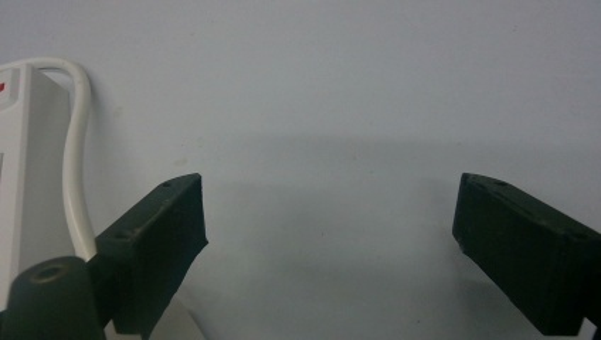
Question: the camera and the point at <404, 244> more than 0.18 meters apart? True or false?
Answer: false

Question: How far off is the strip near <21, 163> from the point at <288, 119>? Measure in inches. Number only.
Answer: 4.6

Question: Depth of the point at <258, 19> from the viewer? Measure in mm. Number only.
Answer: 185

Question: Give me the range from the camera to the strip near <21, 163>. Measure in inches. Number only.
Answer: 5.1

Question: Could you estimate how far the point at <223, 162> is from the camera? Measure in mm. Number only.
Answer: 140

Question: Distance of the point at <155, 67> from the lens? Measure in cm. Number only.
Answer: 18.2

